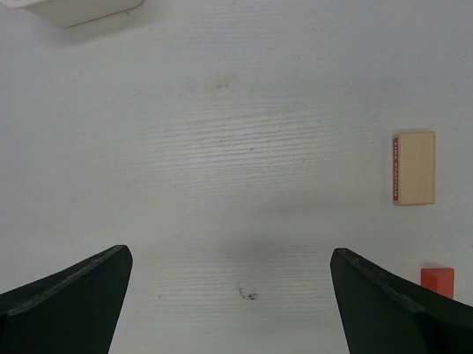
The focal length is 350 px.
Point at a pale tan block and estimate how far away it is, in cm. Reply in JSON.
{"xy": [414, 148], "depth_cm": 27.6}
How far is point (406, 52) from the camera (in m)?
0.282
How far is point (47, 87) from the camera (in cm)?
30.3
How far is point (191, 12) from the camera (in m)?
0.290
